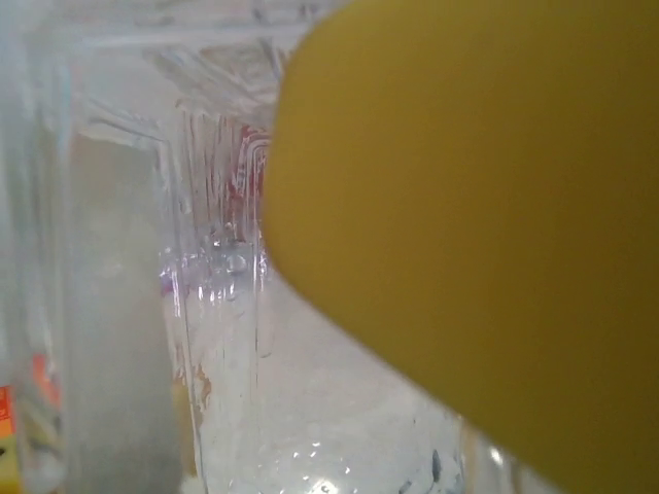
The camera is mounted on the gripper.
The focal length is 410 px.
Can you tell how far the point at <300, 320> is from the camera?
Depth: 0.381 metres.
